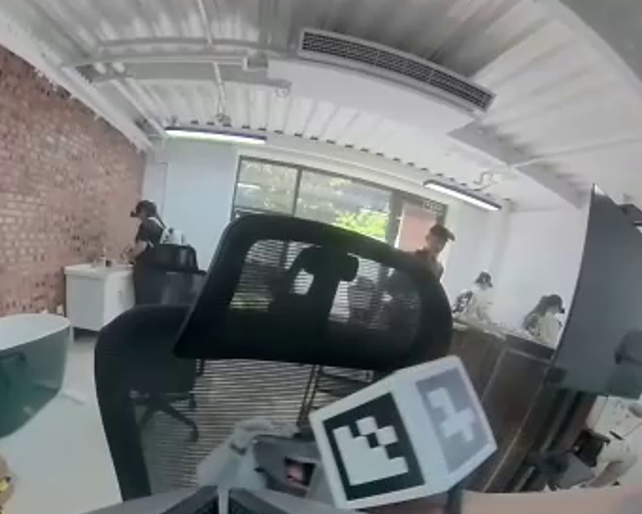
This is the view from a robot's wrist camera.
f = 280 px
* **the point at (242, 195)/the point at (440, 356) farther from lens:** the point at (242, 195)
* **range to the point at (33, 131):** 4.7 ft
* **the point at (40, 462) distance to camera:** 2.2 ft
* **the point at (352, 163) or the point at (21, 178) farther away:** the point at (352, 163)
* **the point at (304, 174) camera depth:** 13.9 ft
